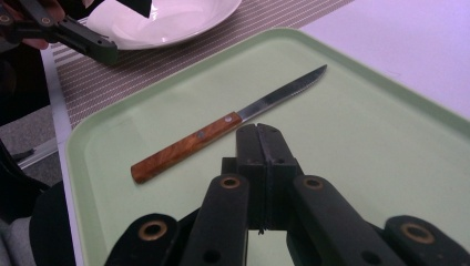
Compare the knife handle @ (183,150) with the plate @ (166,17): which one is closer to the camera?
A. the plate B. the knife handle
B.
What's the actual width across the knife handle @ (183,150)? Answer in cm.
1.5 cm
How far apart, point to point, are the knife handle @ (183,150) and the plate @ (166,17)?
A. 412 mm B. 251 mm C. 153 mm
B.
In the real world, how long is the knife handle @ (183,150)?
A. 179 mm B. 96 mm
B.
